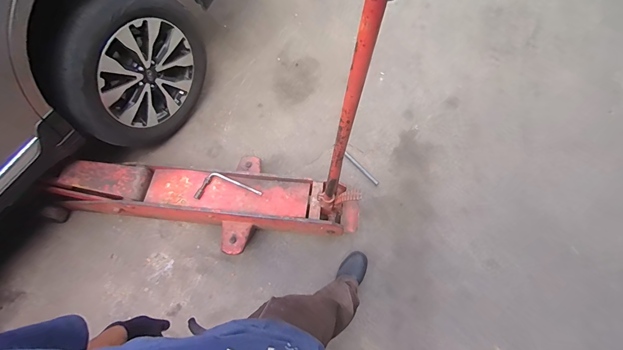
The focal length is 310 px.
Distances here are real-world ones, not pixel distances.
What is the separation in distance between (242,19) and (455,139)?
1634 mm

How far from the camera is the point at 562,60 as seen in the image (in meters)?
2.092

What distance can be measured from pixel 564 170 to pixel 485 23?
1.077 meters

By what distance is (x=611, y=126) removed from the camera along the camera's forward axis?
172.3 cm

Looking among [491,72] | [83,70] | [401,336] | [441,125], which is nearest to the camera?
[83,70]

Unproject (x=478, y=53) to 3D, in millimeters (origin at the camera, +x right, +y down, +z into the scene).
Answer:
(1068, -778, 2003)

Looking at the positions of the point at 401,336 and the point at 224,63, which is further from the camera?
the point at 224,63

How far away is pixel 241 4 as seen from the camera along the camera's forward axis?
89.73 inches

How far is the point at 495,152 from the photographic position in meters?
1.649

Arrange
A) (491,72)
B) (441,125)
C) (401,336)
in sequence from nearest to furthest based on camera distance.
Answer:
(401,336) → (441,125) → (491,72)

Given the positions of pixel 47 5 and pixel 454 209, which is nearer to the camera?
pixel 47 5

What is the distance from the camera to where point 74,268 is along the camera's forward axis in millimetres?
1565

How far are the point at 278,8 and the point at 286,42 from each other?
1.153 feet

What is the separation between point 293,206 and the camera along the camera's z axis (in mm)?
1348

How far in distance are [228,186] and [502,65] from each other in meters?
1.796

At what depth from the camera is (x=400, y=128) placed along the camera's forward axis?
1.753 meters

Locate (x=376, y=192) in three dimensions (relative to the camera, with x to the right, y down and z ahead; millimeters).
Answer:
(334, 90, 1596)

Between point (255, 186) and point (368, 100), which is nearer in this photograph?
point (255, 186)

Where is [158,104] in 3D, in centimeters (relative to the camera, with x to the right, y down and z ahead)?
(-78.6, -36.4, 160.9)

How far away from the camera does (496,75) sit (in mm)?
1914

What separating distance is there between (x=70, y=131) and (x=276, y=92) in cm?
109.7

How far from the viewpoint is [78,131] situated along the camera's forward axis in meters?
1.300

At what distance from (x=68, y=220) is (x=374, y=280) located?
1.597m
